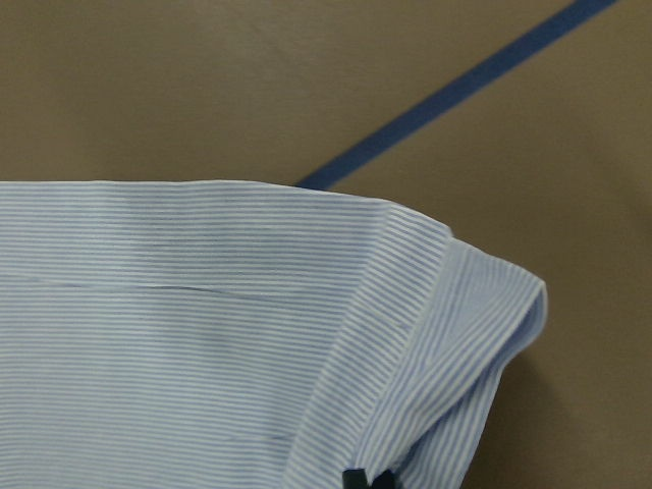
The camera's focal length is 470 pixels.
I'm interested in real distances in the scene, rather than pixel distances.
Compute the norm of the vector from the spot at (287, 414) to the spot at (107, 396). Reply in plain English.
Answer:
My estimate is 8.7 centimeters.
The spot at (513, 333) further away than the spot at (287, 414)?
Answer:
no
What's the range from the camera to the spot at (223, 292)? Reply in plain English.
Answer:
Maybe 21.4 centimeters.
